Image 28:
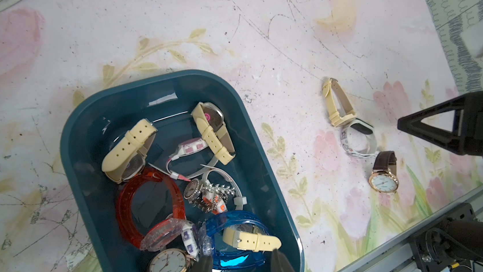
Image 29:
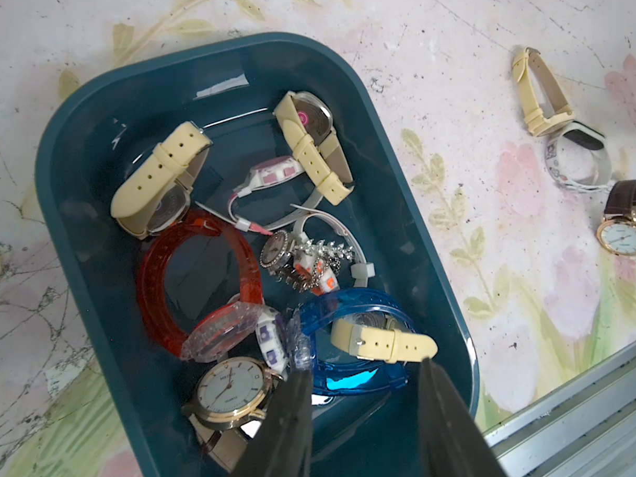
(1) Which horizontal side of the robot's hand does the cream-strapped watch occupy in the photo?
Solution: Left
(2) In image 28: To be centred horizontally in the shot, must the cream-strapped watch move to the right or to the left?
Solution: Right
